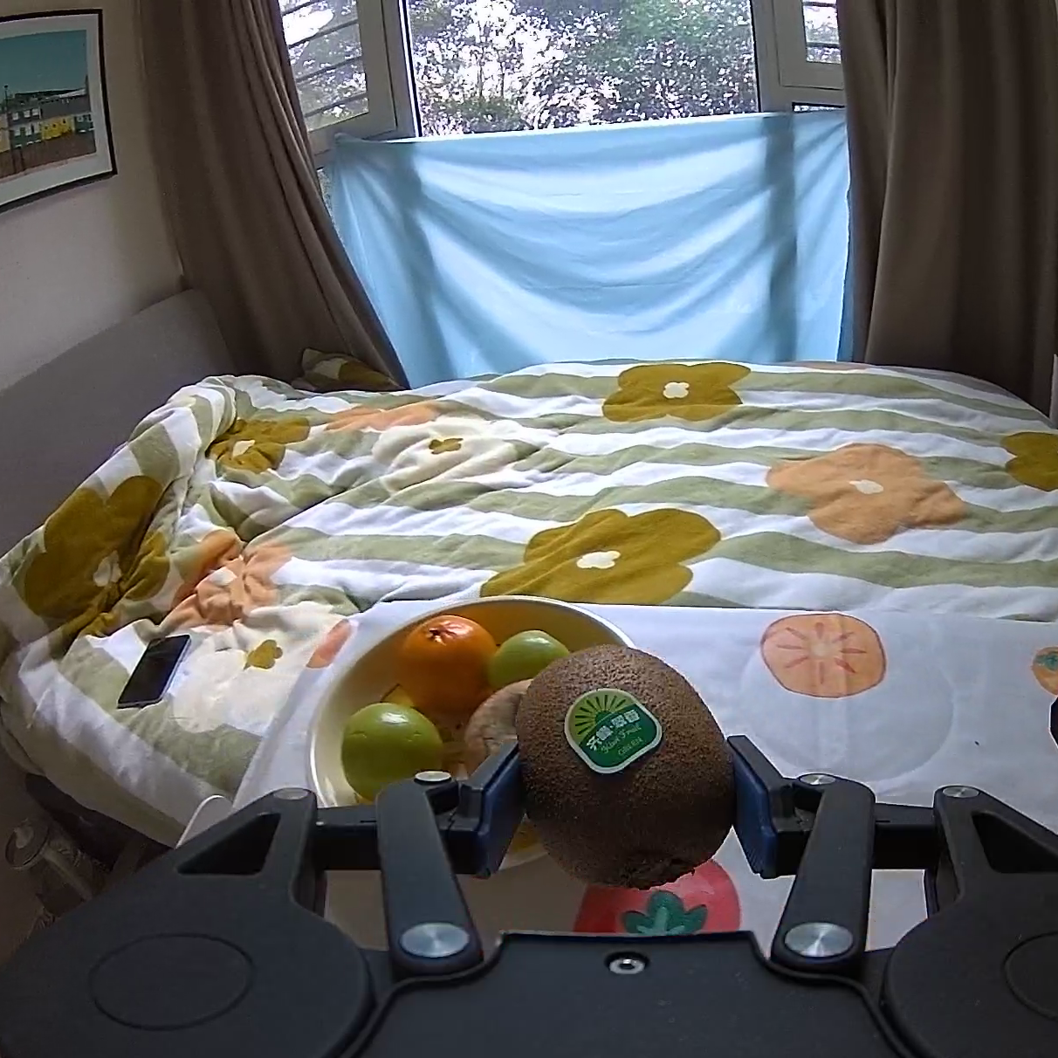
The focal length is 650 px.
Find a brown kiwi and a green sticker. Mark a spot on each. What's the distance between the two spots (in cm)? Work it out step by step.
Brown kiwi: pixel (640, 825), depth ≈ 12.3 cm
Green sticker: pixel (611, 726), depth ≈ 13.1 cm
Gap across the image ≈ 2.0 cm
Depth gap = 13.1 - 12.3 = 0.8 cm
Distance = √(gap across the image² + depth gap²) = √(2.0² + 0.8²) = 2.2 cm
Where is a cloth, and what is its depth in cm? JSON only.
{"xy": [955, 163], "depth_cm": 102.5}
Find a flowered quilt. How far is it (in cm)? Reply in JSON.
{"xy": [257, 514], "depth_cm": 99.6}
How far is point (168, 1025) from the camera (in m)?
0.040
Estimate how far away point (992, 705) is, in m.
0.356
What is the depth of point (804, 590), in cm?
73.6
